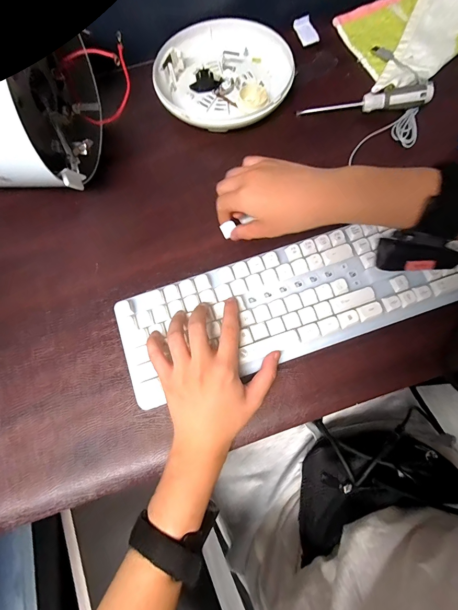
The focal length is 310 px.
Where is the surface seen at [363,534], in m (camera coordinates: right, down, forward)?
(0.135, 0.230, 0.314)

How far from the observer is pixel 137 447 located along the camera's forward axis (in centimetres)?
33.3

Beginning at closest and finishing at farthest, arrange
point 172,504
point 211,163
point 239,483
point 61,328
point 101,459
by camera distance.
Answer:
point 172,504 → point 101,459 → point 61,328 → point 211,163 → point 239,483

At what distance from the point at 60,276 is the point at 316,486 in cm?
42.6

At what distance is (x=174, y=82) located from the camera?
19.06 inches

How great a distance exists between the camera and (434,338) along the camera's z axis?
0.366 metres

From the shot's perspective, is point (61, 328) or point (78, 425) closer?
point (78, 425)

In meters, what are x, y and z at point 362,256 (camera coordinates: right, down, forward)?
(0.155, -0.056, 0.365)

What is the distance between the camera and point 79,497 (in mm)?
322

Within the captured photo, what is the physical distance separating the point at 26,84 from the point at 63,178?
0.099m

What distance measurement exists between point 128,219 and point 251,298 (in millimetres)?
198

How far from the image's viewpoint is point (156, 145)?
0.452 m

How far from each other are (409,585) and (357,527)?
65 mm

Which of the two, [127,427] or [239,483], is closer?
[127,427]

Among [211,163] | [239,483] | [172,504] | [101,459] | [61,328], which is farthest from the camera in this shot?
[239,483]

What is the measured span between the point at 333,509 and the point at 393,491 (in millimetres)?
78

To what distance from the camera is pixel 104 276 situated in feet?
1.309

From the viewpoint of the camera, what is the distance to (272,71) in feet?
1.600

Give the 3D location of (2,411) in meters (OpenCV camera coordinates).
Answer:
(-0.253, 0.119, 0.351)

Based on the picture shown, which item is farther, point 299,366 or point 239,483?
point 239,483

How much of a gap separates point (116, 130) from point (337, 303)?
0.405m

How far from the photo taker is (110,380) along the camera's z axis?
14.02 inches

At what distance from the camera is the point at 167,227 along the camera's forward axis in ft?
1.369
